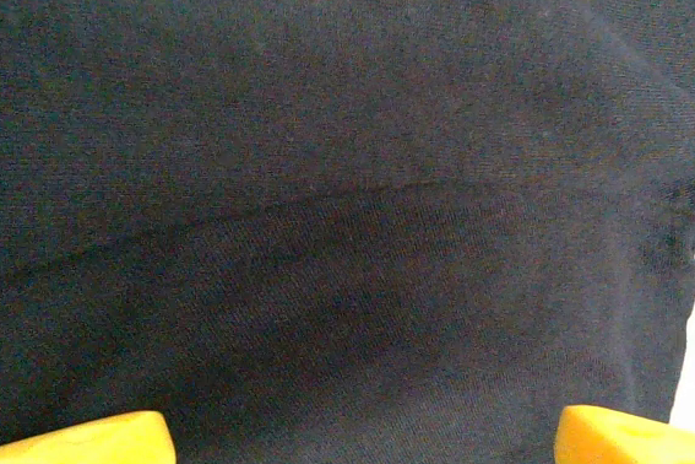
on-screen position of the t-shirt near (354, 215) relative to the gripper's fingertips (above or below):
above
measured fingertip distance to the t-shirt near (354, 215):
0.047 m
